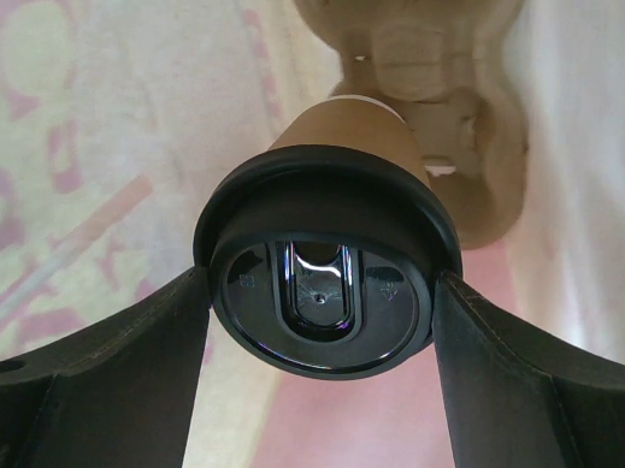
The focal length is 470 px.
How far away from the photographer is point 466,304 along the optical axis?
0.346 feet

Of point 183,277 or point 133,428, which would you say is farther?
point 183,277

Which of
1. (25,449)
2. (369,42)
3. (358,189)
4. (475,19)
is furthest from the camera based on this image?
(369,42)

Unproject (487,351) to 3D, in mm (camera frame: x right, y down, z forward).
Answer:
(32, 22, 85)

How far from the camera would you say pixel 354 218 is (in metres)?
0.124

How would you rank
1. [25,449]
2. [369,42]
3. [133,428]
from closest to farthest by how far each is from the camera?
[25,449] < [133,428] < [369,42]

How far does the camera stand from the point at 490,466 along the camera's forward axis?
0.084 meters

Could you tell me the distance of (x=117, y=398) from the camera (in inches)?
3.24

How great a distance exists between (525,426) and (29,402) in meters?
0.067

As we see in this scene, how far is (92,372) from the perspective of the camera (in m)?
0.074

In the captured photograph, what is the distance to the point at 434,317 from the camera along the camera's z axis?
13.2 centimetres

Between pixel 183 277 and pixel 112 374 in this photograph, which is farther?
pixel 183 277

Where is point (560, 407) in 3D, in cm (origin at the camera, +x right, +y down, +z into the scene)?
(3.1, 2.1, 5.7)

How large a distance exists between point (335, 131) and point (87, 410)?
0.348 ft

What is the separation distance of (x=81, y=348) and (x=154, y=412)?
2.2cm

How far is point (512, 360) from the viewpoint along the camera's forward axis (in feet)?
0.246

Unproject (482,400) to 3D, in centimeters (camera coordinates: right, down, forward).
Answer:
(3.3, 3.2, 8.9)

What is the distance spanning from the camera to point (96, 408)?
76 millimetres

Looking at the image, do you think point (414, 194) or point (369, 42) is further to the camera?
point (369, 42)

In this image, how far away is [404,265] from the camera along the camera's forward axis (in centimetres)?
12.5

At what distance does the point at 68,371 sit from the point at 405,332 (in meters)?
0.092

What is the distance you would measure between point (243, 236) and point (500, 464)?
0.081m
